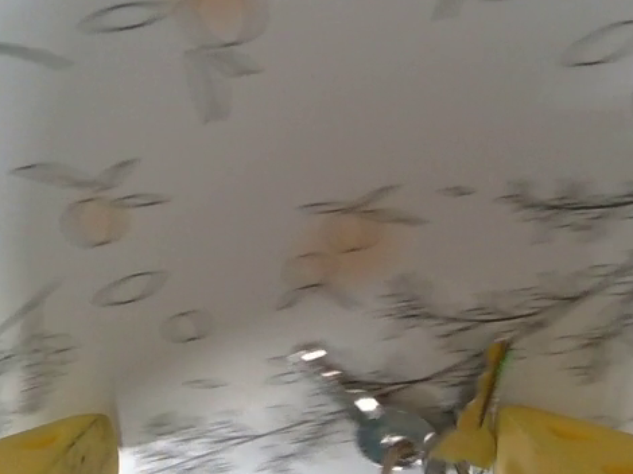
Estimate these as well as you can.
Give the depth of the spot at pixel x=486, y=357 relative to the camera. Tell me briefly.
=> Around 9 centimeters.
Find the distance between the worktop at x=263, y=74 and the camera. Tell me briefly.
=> 7 centimeters.
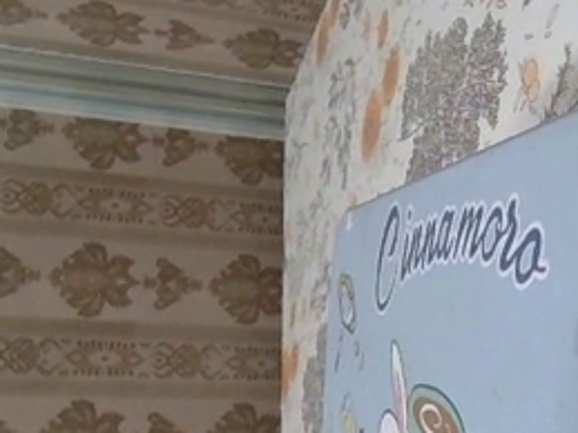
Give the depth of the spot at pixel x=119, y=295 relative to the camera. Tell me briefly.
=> Around 82 centimeters.
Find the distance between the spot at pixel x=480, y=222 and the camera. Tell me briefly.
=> 14 centimeters.
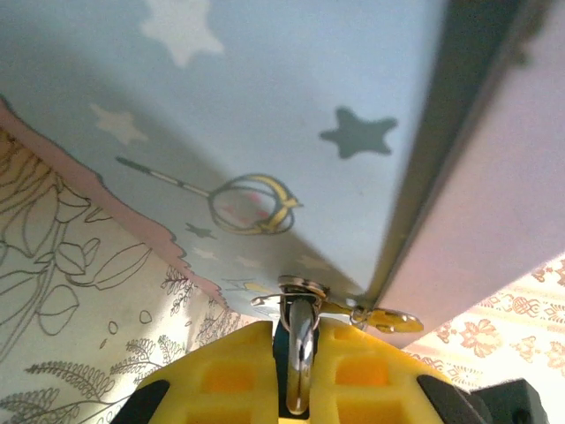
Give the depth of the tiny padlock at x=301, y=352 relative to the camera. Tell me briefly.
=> Around 7 centimeters.
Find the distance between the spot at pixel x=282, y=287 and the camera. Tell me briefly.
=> 8 centimeters.
